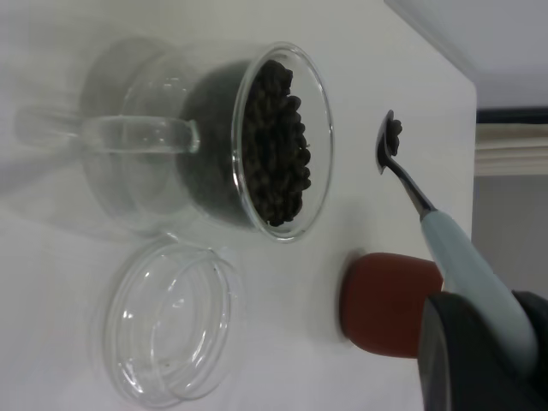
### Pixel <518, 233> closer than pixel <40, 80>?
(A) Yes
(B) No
B

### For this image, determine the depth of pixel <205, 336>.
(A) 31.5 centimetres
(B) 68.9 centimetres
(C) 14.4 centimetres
A

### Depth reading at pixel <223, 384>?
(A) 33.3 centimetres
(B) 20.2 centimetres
A

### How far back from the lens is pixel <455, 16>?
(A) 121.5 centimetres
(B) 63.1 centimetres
B

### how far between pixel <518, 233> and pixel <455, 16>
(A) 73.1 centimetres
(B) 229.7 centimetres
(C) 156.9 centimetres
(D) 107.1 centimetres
D

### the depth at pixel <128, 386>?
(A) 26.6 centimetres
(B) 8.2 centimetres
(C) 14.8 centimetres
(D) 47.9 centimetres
A

